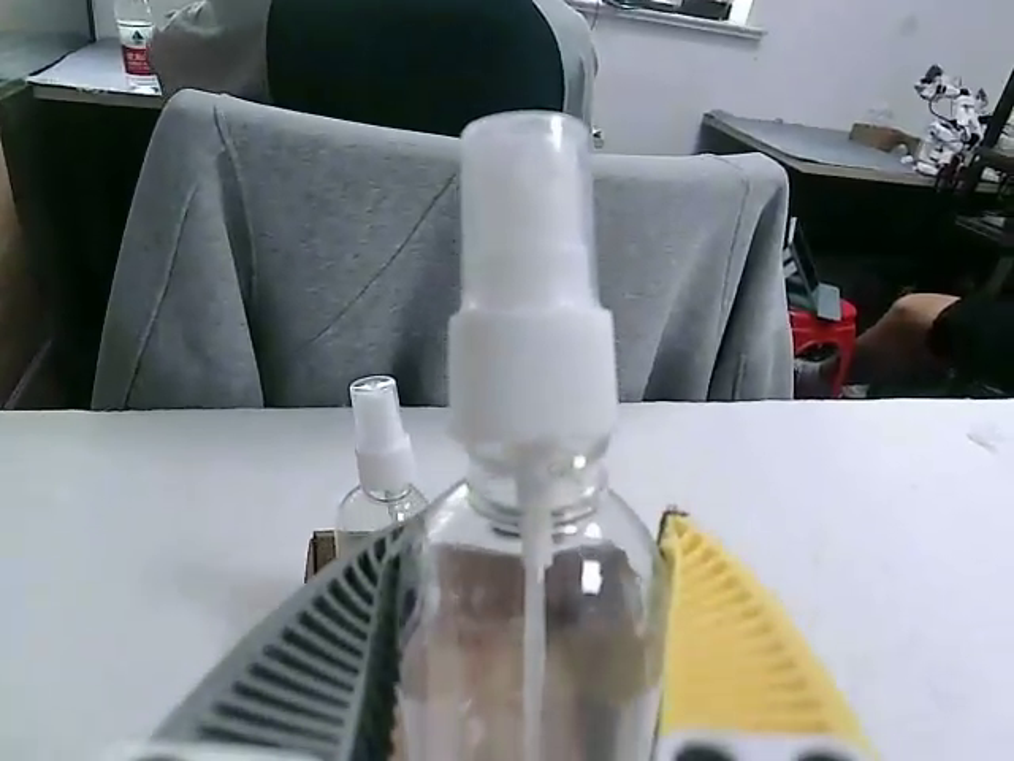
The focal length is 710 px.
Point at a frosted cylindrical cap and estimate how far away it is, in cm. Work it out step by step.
Location: (526, 178)
Edge pixels: (523, 113), (530, 306)
Span in the image = √((530 - 523)² + (306 - 113)²) = 193 px
True span ≈ 2.6 cm
Distance = focal length · true span / span in the image = 710 · 2.6 / 193 = 9.6 cm
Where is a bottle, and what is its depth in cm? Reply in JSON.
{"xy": [536, 577], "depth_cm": 9.8}
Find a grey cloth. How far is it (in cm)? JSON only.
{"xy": [287, 270], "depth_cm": 54.9}
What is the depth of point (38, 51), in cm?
158.9
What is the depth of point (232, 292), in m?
0.55
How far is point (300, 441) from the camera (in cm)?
48.6
